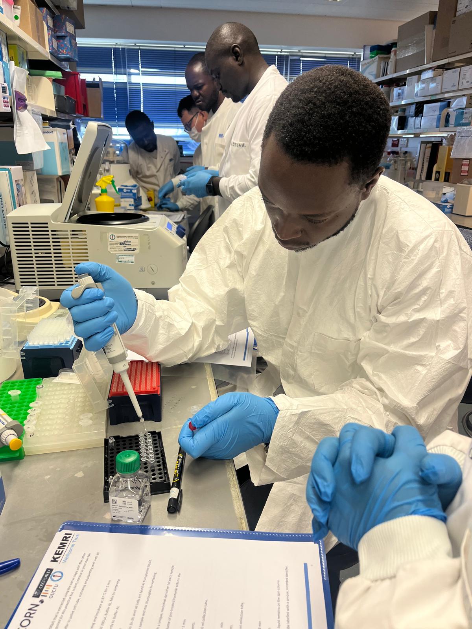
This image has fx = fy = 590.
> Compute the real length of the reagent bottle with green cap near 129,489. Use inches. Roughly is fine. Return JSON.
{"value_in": 4}
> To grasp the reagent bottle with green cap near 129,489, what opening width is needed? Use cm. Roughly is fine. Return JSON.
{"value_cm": 6}
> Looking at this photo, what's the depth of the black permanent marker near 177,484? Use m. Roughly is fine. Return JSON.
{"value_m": 0.87}
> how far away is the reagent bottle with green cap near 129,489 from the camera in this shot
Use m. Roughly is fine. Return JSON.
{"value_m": 0.83}
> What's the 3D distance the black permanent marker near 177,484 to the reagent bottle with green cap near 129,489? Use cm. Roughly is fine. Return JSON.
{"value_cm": 8}
